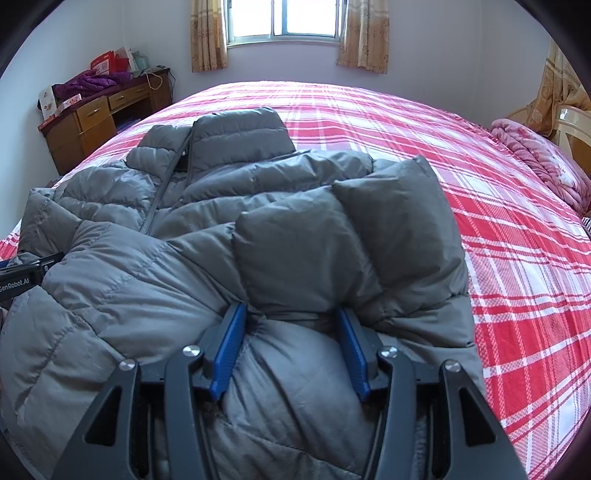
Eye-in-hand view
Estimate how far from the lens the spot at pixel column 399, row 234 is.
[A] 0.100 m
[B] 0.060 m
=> A
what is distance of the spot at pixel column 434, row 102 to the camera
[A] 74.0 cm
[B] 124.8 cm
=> B
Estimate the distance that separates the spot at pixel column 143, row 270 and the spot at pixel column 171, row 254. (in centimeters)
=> 1.9 cm
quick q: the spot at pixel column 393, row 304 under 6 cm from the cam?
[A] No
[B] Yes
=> A
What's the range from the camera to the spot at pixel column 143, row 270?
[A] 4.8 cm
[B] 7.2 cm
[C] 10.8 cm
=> C
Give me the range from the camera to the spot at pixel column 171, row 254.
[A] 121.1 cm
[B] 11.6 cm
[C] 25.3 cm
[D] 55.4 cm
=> B
